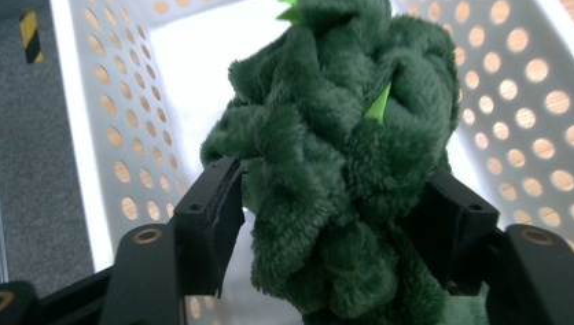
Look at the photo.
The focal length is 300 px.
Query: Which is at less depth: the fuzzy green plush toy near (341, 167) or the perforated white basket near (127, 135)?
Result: The fuzzy green plush toy.
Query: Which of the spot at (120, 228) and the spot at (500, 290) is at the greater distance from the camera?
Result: The spot at (120, 228).
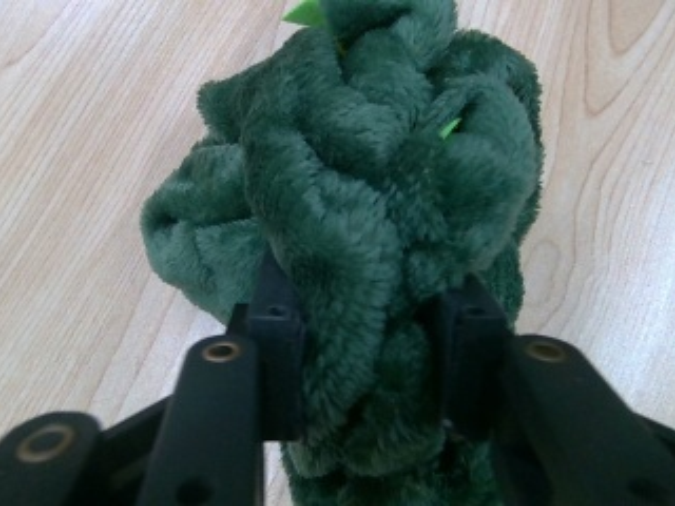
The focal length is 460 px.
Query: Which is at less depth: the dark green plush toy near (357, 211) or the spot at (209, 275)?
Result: The dark green plush toy near (357, 211).
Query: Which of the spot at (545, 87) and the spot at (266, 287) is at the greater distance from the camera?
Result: The spot at (545, 87).
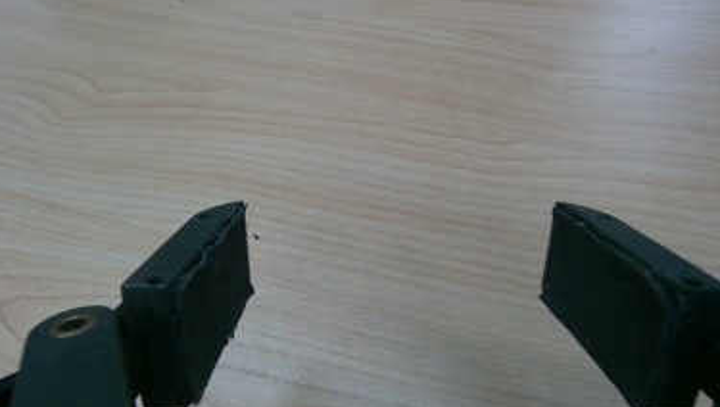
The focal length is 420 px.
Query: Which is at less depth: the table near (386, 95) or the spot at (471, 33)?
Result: The table near (386, 95).
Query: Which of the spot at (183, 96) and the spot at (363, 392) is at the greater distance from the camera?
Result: The spot at (183, 96).
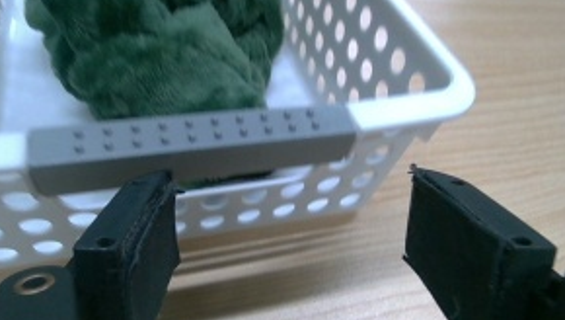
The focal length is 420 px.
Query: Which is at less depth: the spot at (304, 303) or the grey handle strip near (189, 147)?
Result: The grey handle strip near (189, 147).
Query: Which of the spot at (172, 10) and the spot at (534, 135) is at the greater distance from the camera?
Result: The spot at (534, 135).
